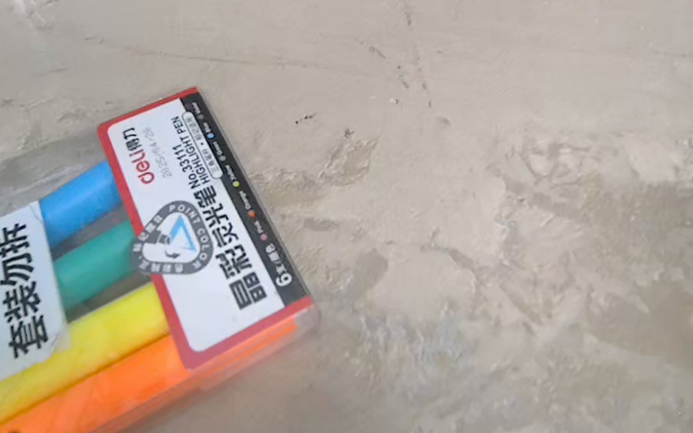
How far off is the spot at pixel x=169, y=158 from whoever took this picture? [inches] -> 7.5 in
Can you tell if the spot at pixel x=151, y=97 is more than 20 in away from the camera? -> No
How far away does the spot at pixel x=508, y=342 sit from the point where this was shot? [inches] -> 7.2 in
Checking: how far is the spot at pixel x=491, y=62 from my camera right now? [inches] -> 9.6 in
Need the farther of the spot at pixel x=270, y=124 and the spot at pixel x=267, y=426 from the camera. -> The spot at pixel x=270, y=124
how far away is the spot at pixel x=211, y=259 from the camera in this shot
[inches] -> 6.8 in
